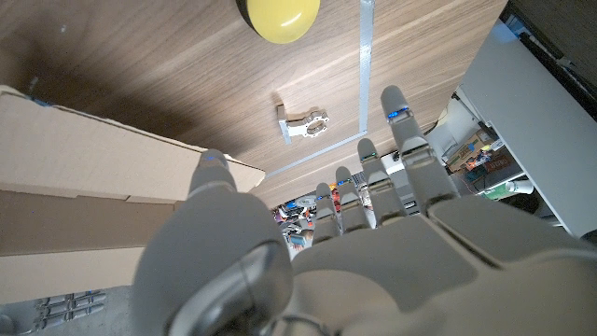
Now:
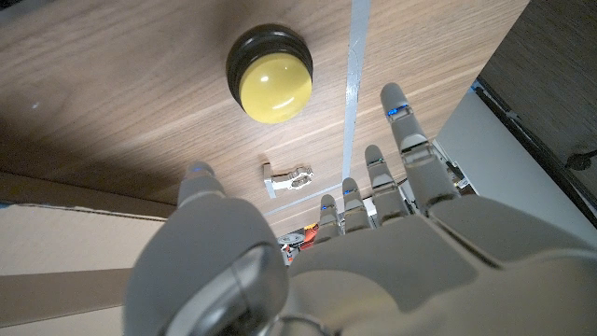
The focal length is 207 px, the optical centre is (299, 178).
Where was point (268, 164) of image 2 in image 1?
[282, 106]
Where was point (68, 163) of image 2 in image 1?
[99, 98]
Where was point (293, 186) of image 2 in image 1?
[308, 133]
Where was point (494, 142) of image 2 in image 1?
[539, 96]
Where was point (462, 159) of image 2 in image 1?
[495, 118]
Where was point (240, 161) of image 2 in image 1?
[254, 100]
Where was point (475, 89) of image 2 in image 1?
[519, 35]
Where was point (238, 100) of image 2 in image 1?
[247, 17]
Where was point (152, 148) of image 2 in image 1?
[170, 83]
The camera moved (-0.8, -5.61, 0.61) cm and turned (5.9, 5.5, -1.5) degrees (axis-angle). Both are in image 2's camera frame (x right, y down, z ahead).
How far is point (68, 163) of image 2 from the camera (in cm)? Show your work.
In image 1: (99, 98)
Lens distortion: small, but non-square pixels can throw off triangulation
Depth ~ 23.0 cm
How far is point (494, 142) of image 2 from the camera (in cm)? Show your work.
In image 1: (539, 96)
Lens distortion: small, but non-square pixels can throw off triangulation
Depth ~ 152.3 cm
